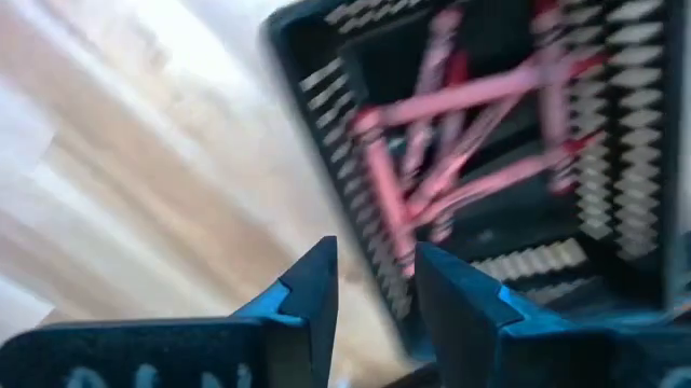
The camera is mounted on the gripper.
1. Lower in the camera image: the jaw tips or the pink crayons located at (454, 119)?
the jaw tips
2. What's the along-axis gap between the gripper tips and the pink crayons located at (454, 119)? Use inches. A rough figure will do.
2 inches
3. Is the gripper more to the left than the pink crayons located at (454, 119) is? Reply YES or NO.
YES
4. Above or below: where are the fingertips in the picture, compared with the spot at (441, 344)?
above
